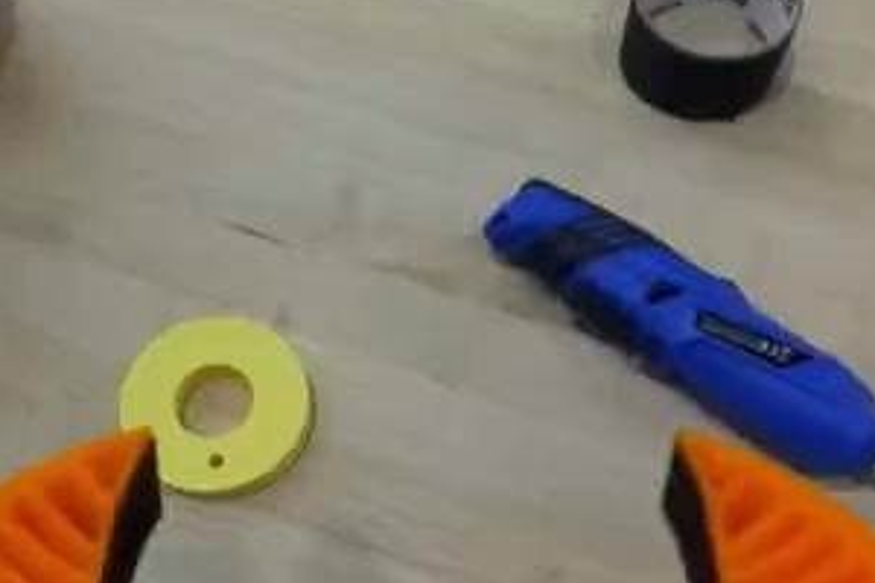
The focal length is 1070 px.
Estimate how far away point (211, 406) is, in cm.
51.4
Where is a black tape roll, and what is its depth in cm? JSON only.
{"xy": [692, 80], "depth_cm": 54.5}
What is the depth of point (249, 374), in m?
0.504
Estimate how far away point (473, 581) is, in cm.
47.6
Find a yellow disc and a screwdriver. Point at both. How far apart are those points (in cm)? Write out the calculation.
Yellow disc: at (231, 462), depth ~ 48.8 cm
Screwdriver: at (646, 298), depth ~ 48.6 cm
Gap across the image ~ 20.3 cm
Depth gap = 48.8 - 48.6 = 0.2 cm
Total distance = sqrt(gap across the image**2 + depth gap**2) = sqrt(20.3**2 + 0.2**2) = 20.3 cm
